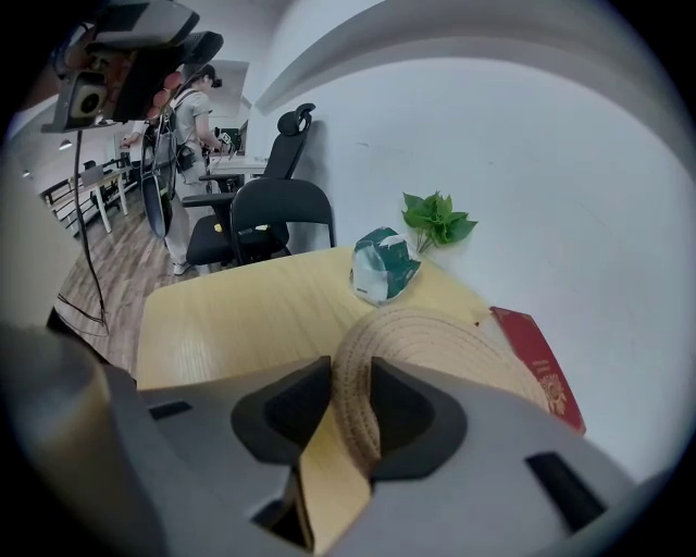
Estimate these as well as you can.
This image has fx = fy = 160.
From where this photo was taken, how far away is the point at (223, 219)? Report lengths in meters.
Approximately 0.57 m.
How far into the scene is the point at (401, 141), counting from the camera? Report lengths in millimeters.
Approximately 418 mm.
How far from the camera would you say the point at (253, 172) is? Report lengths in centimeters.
Approximately 108 cm.
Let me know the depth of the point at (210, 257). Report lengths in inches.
Approximately 26 in.
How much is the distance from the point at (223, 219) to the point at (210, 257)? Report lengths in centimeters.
Approximately 23 cm.
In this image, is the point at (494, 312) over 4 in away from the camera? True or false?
True.
